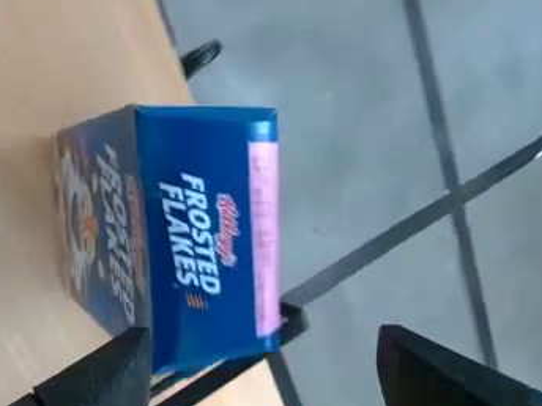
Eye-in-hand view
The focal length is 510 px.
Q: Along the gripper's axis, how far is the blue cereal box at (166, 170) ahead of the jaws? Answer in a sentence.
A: Only counting the approach direction, the blue cereal box at (166, 170) is forward of the fingertip plane by 3.4 cm.
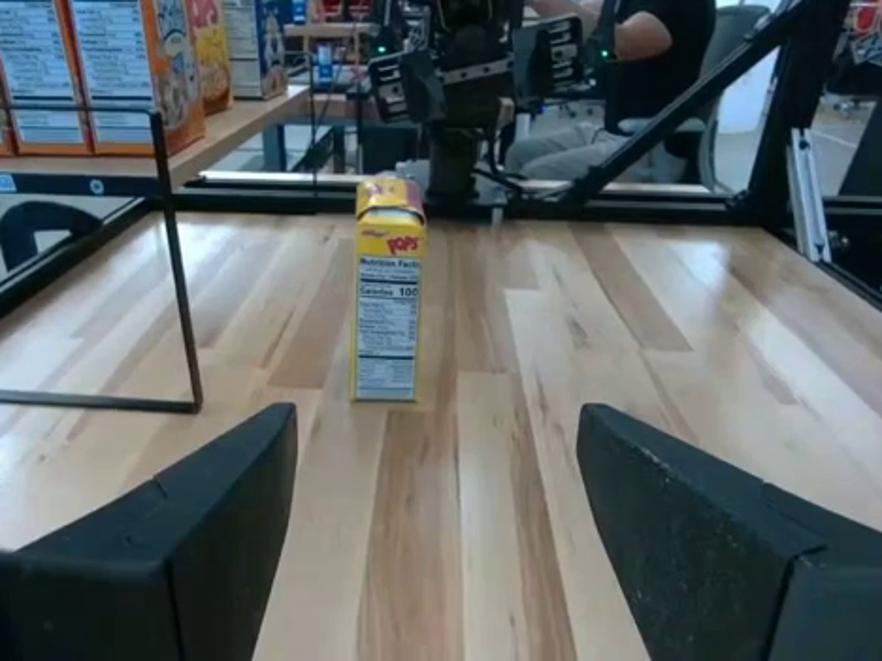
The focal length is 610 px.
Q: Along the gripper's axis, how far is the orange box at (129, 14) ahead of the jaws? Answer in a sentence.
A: Only counting the approach direction, the orange box at (129, 14) is forward of the fingertip plane by 25.1 cm.
